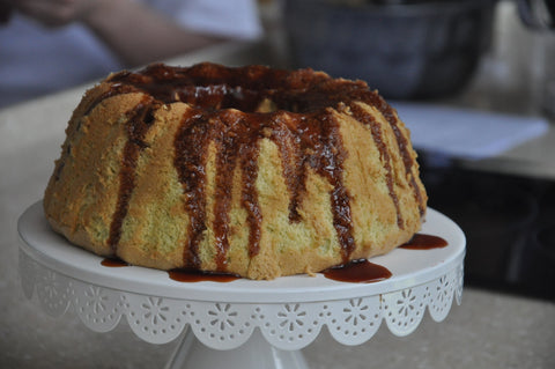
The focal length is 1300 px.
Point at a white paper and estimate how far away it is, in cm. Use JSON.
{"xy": [467, 130], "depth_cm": 164.3}
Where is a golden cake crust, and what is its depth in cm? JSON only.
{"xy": [235, 171], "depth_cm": 77.5}
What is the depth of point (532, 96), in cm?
189.1
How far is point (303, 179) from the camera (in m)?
0.780
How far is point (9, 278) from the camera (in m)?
1.183
